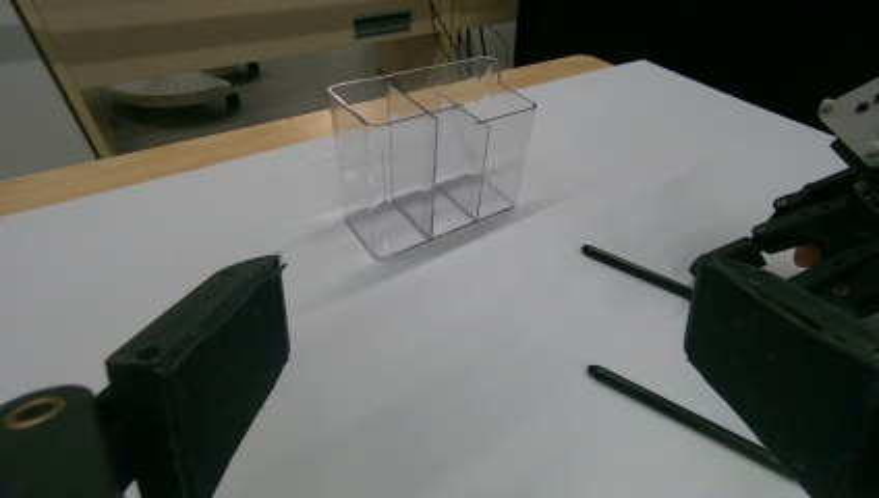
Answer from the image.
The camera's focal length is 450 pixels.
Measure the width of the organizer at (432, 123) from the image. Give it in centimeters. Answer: 13.2cm
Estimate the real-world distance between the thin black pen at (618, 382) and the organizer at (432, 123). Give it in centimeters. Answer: 17.7cm
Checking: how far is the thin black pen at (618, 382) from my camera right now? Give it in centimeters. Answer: 24.0cm
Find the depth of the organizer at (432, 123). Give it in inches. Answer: 10.3in
